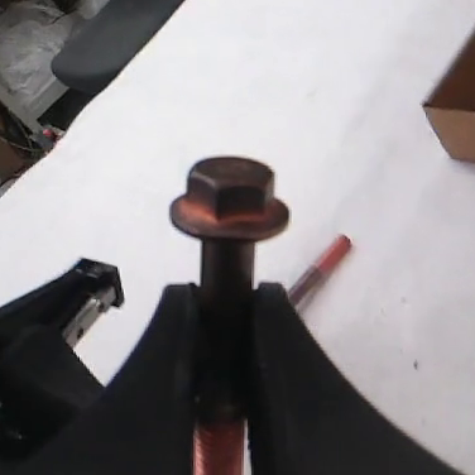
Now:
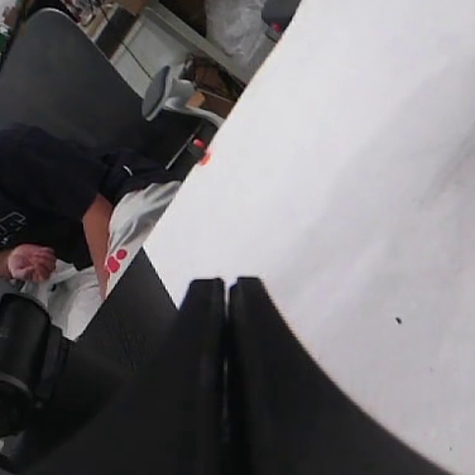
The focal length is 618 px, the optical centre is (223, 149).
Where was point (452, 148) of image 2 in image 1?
hidden
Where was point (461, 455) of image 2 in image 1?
out of view
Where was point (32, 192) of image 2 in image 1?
out of view
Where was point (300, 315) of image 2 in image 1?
out of view
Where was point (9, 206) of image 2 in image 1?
out of view
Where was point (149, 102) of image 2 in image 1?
out of view
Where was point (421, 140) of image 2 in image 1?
hidden
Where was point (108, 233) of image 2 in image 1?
out of view
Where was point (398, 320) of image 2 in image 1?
out of view
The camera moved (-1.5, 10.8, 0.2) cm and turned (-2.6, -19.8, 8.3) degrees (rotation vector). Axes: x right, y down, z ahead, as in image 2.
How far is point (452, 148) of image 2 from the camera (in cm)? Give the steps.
In image 1: hidden, so can't triangulate
Depth by eye ≈ 38.7 cm
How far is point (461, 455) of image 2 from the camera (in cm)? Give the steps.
In image 1: out of view, so can't triangulate
Depth by eye ≈ 27.5 cm
